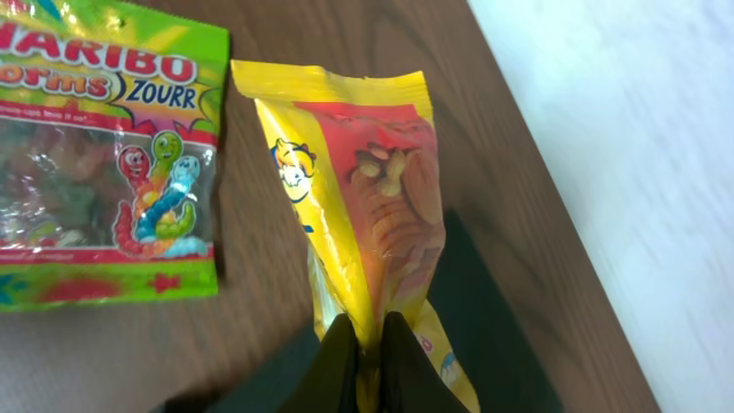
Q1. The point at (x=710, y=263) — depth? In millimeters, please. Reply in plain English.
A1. Looking through the camera, the point at (x=710, y=263) is about 277mm away.

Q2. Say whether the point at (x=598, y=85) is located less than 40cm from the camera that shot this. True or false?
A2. true

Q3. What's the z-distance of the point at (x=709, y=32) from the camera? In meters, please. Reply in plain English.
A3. Along the camera's viewing axis, the point at (x=709, y=32) is 0.227m out.

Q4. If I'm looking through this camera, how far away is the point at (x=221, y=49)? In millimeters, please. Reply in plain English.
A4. The distance from the camera to the point at (x=221, y=49) is 252mm.

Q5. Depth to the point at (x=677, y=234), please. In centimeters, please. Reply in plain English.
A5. The z-distance from the camera to the point at (x=677, y=234) is 28.7cm.

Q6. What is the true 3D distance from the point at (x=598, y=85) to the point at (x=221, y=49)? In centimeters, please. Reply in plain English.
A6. Straight-line distance, the point at (x=598, y=85) to the point at (x=221, y=49): 28.7cm.

